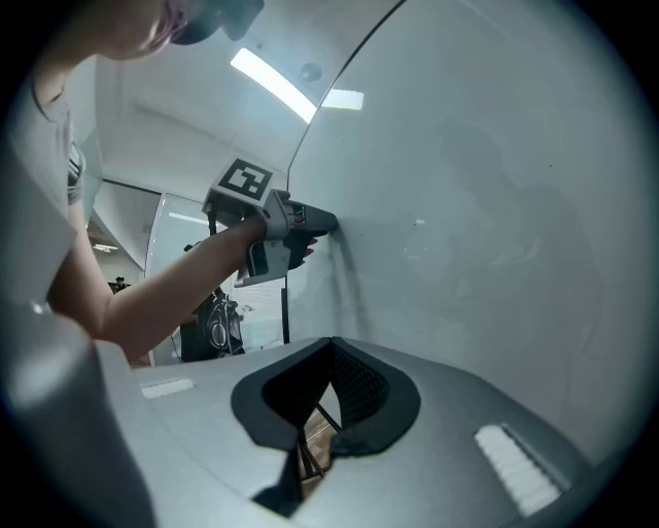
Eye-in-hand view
Query: Looking from the camera, how much further away is pixel (325, 230) than pixel (377, 257), in centimeters? Just the number.
Result: 6.9
Query: Check whether the distance from the camera to pixel (206, 182) is below 100 cm. Answer yes or no.
Result: No.
Query: what is distance of pixel (194, 205) to the camera
Use centimeters. Just the number.
Result: 167.8
Query: how far between pixel (256, 183) and pixel (233, 173)
Use centimeters. Just the number.
Result: 3.0
Query: Need depth of pixel (233, 173) from the camera. Use centimeters. Just the number.
Result: 14.7
Query: Pixel (434, 357) is it farther from camera than pixel (256, 183)? Answer yes or no.
Result: No.
Query: how far is it pixel (194, 205) to pixel (434, 357)
Use centimeters. Just the number.
Result: 268.2
